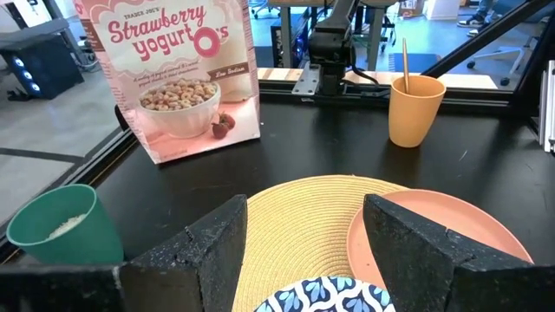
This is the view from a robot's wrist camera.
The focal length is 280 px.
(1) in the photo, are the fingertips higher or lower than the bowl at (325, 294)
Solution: Higher
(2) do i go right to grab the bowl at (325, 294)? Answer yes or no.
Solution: Yes
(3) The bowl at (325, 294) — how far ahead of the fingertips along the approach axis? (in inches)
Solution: 4.2 inches
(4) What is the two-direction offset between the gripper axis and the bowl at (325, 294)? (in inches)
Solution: Right 1.3 inches, down 6.0 inches
